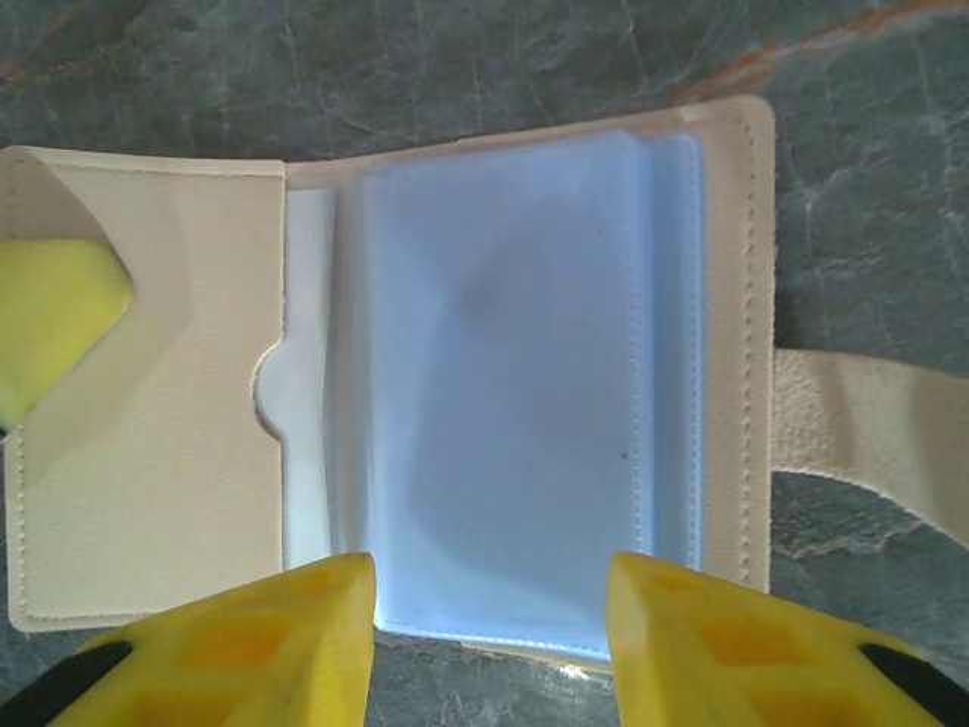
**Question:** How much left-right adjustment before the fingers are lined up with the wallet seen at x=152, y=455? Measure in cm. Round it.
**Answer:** Left 8 cm

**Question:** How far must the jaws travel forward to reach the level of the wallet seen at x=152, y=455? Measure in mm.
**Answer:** 40 mm

